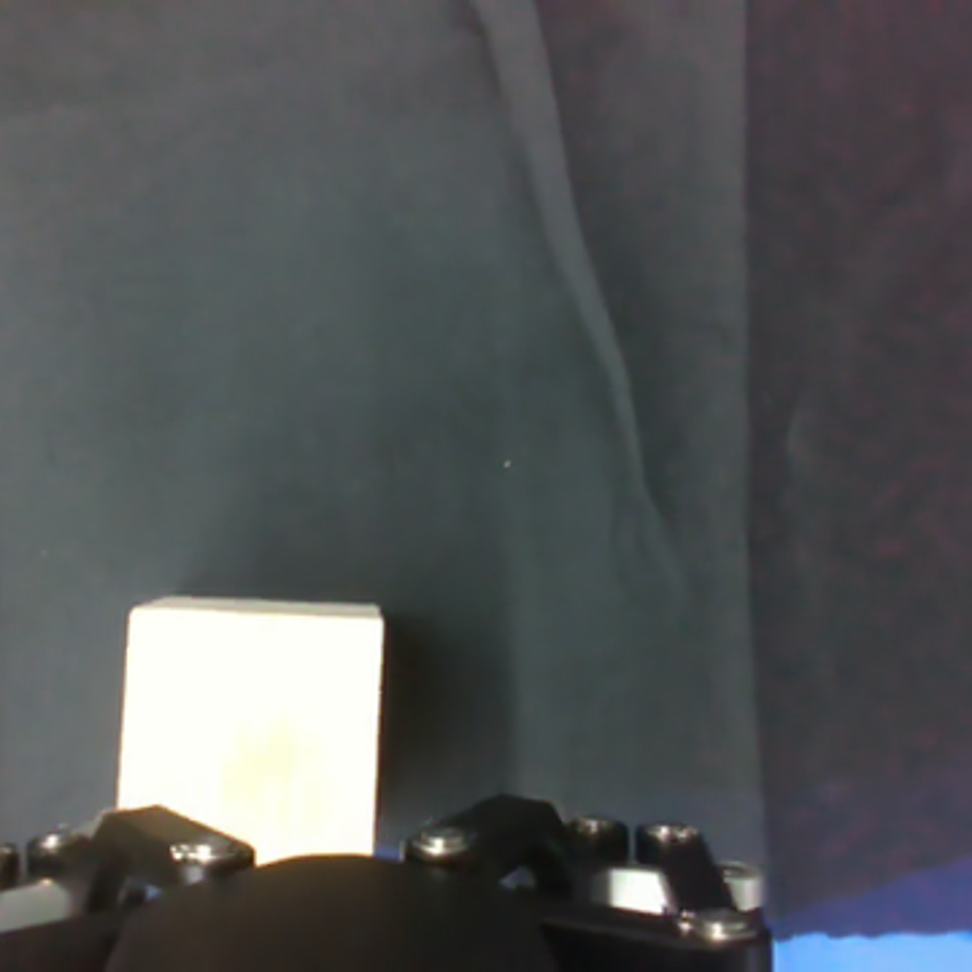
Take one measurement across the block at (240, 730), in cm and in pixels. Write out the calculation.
Real span ≈ 5.8 cm
Endpoints: (123, 725), (376, 737)
Apparent span = √((376 − 123)² + (737 − 725)²) = 253 px
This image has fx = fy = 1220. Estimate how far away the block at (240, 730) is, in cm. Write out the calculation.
Distance from the camera = focal length × real span / apparent span = 1220 × 5.8 / 253 = 28.0 cm
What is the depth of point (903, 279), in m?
0.34
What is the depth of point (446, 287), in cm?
34.3
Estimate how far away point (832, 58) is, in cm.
34.6
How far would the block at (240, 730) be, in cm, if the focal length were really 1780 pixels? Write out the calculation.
Distance from the camera = focal length × real span / apparent span = 1780 × 5.8 / 253 = 40.8 cm
